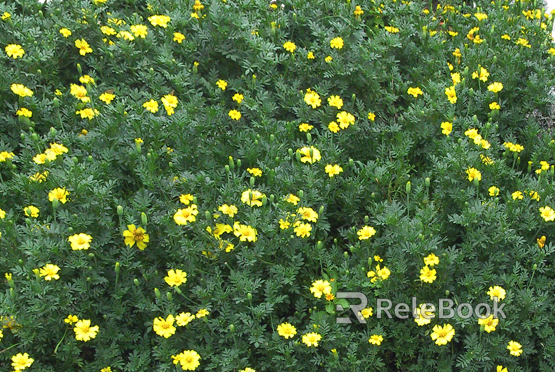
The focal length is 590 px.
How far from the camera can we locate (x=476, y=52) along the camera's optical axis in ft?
13.4

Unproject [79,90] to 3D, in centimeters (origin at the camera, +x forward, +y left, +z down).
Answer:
(355, 118, -57)

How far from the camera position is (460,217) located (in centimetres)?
299

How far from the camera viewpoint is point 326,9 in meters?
4.23

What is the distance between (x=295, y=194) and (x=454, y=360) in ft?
3.73

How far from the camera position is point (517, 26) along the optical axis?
14.3 feet

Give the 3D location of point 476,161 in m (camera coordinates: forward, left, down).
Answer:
(3.24, -1.09, -0.13)

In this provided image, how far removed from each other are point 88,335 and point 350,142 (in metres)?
1.90

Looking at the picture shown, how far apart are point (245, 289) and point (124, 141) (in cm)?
115

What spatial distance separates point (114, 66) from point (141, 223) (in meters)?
1.35

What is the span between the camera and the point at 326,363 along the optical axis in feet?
9.02

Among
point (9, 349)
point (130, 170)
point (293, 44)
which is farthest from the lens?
point (293, 44)

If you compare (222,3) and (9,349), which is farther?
(222,3)

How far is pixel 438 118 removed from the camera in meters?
3.68

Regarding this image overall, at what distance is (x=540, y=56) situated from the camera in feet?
13.5

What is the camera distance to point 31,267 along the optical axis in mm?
2686

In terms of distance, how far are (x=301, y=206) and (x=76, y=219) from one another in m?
1.09

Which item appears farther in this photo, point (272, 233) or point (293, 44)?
point (293, 44)

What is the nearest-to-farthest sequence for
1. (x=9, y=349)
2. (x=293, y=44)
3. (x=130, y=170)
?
(x=9, y=349) < (x=130, y=170) < (x=293, y=44)

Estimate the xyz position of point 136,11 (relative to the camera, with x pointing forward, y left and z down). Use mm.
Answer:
(4316, 1024, -1268)

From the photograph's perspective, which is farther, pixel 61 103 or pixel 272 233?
pixel 61 103

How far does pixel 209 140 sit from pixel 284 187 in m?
0.62

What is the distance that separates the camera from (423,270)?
2.79 meters
